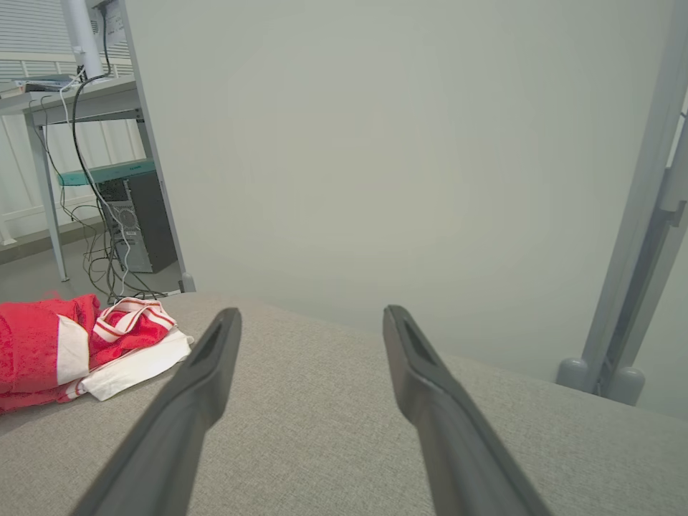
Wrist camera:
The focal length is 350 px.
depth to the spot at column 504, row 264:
59cm
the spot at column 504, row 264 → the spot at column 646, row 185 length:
20cm
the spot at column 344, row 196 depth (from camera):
68cm
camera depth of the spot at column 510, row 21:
48cm
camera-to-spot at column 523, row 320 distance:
61cm
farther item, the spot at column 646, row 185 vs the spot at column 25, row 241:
the spot at column 25, row 241
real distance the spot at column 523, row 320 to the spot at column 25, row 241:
259cm
